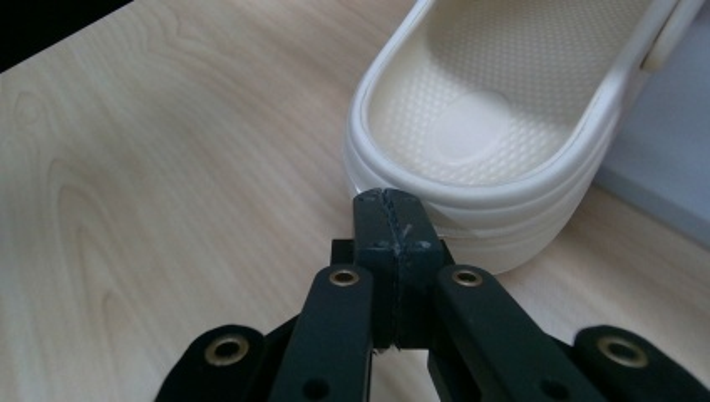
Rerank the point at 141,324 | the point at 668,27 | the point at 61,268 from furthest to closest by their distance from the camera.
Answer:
the point at 61,268
the point at 141,324
the point at 668,27

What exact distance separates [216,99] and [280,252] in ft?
0.403

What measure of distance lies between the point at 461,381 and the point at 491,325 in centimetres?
1.4

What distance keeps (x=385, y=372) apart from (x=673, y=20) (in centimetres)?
15.0

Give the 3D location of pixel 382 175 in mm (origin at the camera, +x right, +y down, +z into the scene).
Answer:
(9, -8, 116)

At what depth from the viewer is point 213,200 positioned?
191 millimetres

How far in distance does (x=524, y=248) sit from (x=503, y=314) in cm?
7.1

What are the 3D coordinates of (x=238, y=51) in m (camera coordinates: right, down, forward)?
(-0.082, -0.106, 0.258)

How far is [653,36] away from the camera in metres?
0.111

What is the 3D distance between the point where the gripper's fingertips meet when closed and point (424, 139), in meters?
0.056

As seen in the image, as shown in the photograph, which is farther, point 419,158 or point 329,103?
point 329,103

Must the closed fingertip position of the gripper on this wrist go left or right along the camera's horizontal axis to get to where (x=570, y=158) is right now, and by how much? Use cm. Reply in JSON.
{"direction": "right", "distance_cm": 4.6}

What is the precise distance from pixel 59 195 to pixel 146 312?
108 mm

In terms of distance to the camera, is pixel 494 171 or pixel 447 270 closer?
pixel 447 270

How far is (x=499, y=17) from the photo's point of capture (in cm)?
16.8

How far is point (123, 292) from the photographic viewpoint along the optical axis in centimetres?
17.2

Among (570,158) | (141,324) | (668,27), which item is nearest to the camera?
(570,158)

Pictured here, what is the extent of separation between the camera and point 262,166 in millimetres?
198

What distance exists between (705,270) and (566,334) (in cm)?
5.8

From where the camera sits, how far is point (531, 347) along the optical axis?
5.5cm

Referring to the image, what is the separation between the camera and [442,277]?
75mm

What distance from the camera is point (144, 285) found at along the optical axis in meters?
0.172

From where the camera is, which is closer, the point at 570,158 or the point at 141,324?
the point at 570,158

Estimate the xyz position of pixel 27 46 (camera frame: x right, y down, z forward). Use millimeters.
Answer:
(-288, -136, 320)

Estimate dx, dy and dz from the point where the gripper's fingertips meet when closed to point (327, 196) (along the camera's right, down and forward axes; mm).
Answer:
(-22, -8, 68)

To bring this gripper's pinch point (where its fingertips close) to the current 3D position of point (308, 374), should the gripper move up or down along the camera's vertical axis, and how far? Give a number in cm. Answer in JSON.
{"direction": "down", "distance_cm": 1.8}

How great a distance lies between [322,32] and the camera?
253mm
